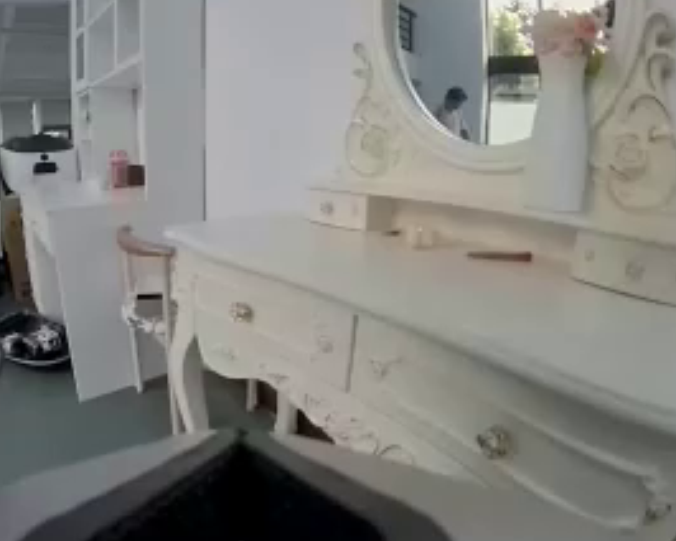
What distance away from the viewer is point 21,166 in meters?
1.830

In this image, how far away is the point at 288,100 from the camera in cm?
100.4

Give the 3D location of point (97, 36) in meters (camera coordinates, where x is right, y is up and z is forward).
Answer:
(-1.036, 1.058, 1.320)

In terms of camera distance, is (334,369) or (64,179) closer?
(334,369)

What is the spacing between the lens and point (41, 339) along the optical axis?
50.30 inches

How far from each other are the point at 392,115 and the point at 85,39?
1.558 meters

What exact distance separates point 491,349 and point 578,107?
15.95 inches

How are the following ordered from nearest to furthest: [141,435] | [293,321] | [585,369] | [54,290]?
[585,369]
[293,321]
[141,435]
[54,290]

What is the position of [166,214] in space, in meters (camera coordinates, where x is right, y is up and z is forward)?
(-0.608, 0.200, 1.265)

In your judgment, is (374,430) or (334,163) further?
(334,163)

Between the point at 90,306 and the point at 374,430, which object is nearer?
the point at 374,430

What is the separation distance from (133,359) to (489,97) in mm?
1331

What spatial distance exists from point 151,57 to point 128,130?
640mm

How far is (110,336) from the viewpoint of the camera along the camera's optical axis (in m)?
1.185

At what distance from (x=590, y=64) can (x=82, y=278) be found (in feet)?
4.521

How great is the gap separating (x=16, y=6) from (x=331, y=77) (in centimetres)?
345.1

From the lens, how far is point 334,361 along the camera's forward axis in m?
0.509

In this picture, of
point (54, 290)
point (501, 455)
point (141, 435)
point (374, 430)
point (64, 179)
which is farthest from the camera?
point (64, 179)

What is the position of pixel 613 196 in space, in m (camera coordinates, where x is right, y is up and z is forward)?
(0.447, 0.111, 0.567)

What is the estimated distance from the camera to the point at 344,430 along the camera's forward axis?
0.514m

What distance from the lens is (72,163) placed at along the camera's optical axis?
6.756 ft

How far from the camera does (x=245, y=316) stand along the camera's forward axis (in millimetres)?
595

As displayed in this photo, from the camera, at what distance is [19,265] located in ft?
5.632
